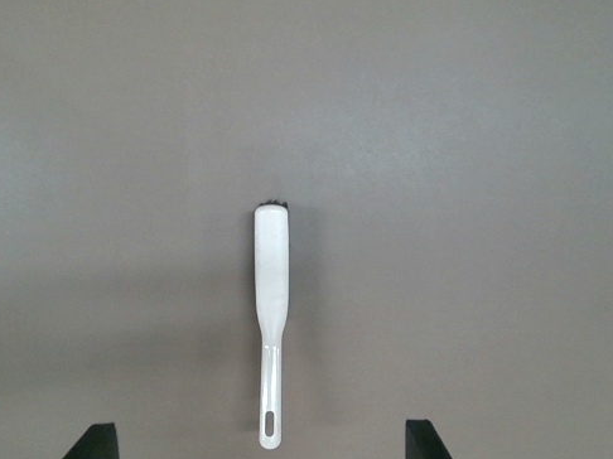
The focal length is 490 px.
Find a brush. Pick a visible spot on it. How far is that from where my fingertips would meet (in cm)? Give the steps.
Where the fingertips would meet: pixel (262, 429), depth ≈ 16.4 cm
Brush: pixel (271, 288), depth ≈ 56.2 cm
Ahead = object depth − fingertip depth = 56.2 − 16.4 = 39.8 cm
Right of the fingertips ≈ -1.5 cm
Down from the fingertips ≈ -1.8 cm
Straight-line distance = √(ahead² + right² + down²) = √(39.8² + (-1.5)² + (-1.8)²) = 39.9 cm
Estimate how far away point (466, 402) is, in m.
0.62
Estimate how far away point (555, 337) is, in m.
0.61
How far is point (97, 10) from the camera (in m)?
0.57
